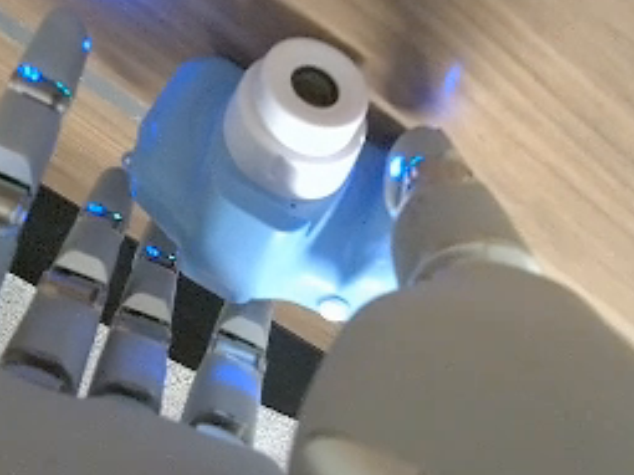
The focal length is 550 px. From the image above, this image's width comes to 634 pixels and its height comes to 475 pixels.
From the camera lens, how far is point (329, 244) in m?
0.14

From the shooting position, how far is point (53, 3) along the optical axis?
17.7 centimetres

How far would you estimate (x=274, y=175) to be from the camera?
4.95 inches

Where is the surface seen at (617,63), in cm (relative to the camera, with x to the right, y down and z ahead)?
(5.6, -3.0, 11.8)

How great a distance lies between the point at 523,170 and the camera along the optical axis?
160 mm

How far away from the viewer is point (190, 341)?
440 millimetres

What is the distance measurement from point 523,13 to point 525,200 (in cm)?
6.5

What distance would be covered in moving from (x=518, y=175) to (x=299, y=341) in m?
0.35

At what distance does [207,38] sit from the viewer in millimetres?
162

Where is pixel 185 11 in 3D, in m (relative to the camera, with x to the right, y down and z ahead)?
(-0.038, -0.059, 0.155)

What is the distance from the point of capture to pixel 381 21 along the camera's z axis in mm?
131

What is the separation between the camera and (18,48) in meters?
0.22

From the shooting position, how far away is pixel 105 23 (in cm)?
17.6

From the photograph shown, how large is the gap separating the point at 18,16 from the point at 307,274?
15.1cm

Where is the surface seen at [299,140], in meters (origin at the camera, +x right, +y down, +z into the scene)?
(-0.005, -0.019, 0.121)
